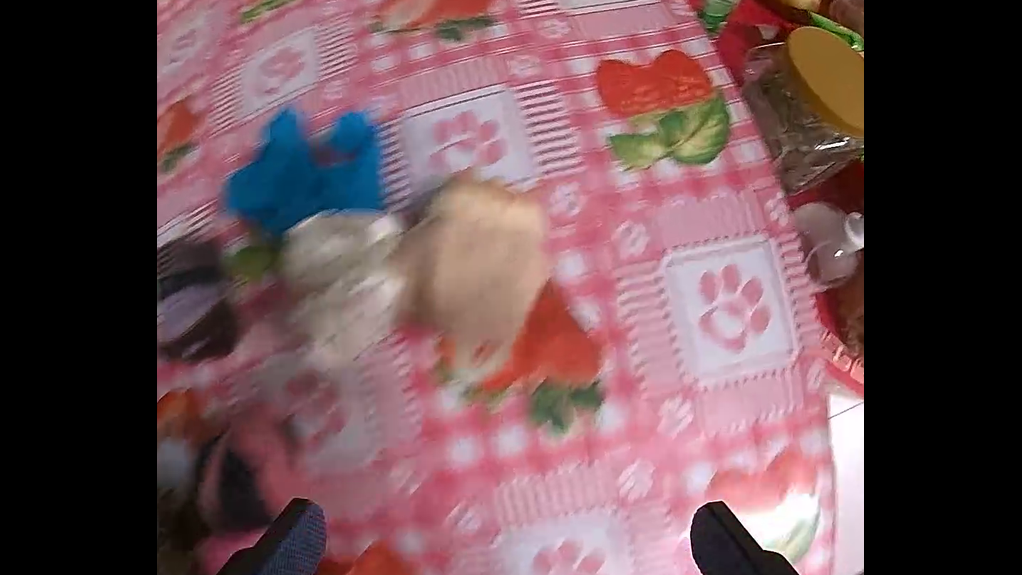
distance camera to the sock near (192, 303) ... 216 millimetres
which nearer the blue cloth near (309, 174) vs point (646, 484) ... point (646, 484)
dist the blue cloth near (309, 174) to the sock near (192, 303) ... 106 millimetres
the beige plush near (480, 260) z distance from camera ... 209 millimetres
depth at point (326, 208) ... 218 millimetres
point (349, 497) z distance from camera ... 201 millimetres
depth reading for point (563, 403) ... 198 millimetres
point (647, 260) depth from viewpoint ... 202 millimetres
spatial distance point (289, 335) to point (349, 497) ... 92 millimetres
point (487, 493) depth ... 196 millimetres
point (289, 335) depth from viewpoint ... 214 millimetres
